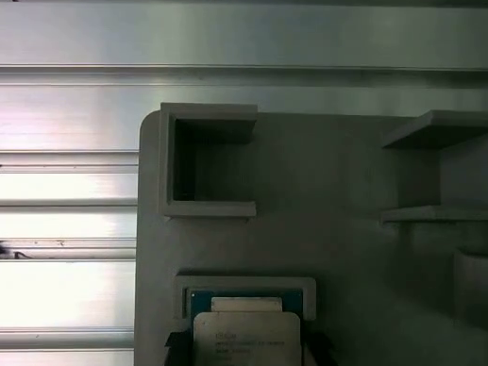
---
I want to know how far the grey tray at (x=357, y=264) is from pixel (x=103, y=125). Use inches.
5
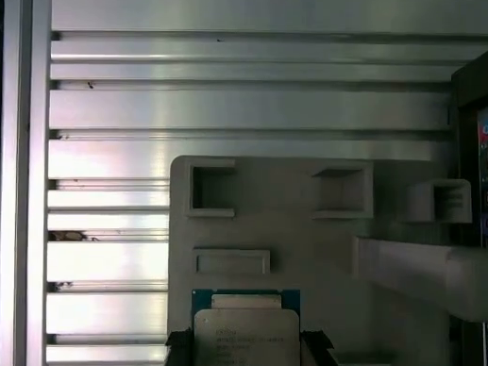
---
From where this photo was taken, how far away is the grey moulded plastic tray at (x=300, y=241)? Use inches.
11
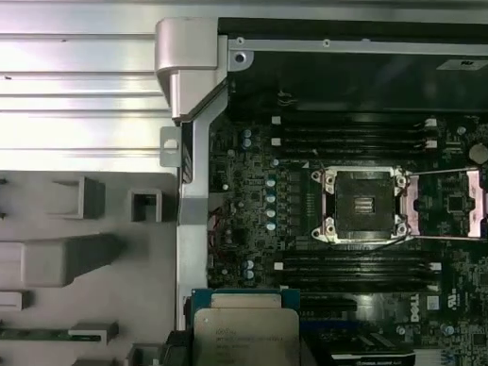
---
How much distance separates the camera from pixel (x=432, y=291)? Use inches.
14
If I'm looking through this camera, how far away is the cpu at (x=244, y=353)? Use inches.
6
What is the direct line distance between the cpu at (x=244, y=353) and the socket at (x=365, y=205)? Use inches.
10
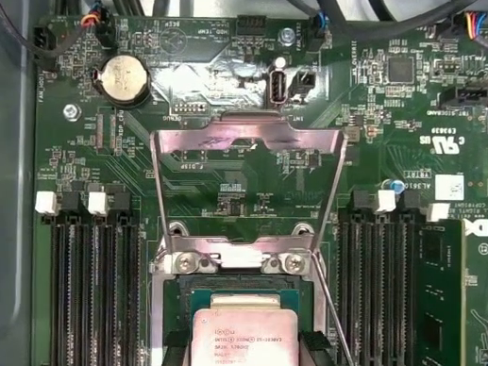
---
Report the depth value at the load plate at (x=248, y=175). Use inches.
7
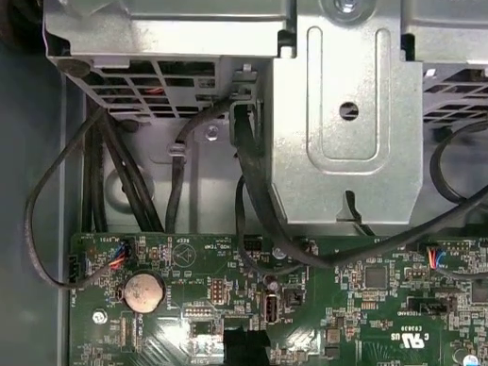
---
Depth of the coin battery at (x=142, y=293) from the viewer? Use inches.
7
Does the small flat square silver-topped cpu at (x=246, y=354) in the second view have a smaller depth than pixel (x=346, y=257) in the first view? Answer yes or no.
yes
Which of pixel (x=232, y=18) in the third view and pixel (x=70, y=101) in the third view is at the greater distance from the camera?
pixel (x=70, y=101) in the third view
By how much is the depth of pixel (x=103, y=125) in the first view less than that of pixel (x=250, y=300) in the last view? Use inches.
1
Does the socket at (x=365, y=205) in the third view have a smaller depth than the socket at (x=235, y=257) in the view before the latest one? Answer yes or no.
no
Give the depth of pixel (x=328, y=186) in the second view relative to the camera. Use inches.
12
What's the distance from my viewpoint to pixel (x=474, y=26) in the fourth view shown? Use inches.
6
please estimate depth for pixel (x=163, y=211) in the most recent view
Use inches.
8
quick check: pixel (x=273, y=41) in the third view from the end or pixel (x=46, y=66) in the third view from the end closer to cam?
pixel (x=273, y=41) in the third view from the end
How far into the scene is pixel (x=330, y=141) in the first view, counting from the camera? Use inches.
7
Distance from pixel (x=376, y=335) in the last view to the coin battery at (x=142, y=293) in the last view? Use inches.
5
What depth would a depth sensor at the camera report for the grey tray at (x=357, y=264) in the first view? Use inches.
7
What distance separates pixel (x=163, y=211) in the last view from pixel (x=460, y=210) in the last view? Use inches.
6
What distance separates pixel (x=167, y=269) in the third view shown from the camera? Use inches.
14
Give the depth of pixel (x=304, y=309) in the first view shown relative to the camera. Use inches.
6
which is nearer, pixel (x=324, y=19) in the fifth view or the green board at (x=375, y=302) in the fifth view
pixel (x=324, y=19) in the fifth view
